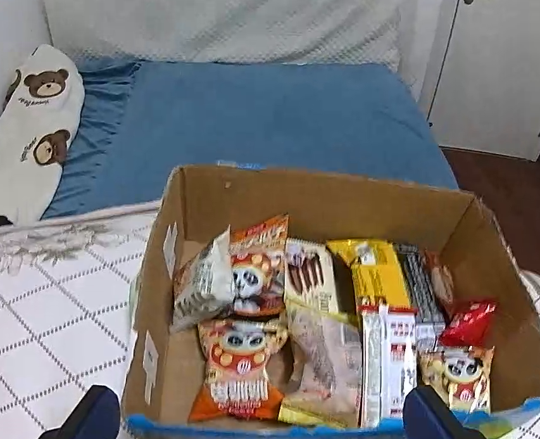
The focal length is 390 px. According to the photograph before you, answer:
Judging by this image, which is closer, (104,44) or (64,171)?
(64,171)

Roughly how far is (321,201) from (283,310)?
125 mm

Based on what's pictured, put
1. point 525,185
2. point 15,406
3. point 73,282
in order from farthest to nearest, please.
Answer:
point 525,185
point 73,282
point 15,406

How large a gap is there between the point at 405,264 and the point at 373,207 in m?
0.070

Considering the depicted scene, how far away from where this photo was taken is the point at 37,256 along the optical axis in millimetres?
392

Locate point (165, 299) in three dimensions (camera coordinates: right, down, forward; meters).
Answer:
(-0.095, 0.072, 0.339)

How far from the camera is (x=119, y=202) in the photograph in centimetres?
97.3

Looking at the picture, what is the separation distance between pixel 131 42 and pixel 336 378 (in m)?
1.575

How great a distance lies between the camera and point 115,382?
305 millimetres

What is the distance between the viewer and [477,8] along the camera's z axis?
4.571ft

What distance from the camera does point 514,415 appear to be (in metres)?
0.215

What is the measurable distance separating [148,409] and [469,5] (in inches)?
73.81

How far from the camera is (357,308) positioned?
14.05 inches

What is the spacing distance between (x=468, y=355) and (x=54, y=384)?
1.287 feet

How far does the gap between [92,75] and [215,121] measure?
66.0 cm

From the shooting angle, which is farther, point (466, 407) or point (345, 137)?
point (345, 137)

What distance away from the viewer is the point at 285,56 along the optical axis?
1.530m

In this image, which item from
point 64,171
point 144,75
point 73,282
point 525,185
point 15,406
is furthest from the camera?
point 525,185

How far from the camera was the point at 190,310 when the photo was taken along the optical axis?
334 millimetres

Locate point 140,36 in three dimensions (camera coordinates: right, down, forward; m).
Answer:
(-0.520, -0.774, 1.424)

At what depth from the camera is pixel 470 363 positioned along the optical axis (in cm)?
31.3

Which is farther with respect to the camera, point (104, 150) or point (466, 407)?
point (104, 150)

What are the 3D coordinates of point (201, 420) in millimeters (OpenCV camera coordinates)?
(-56, 164, 285)
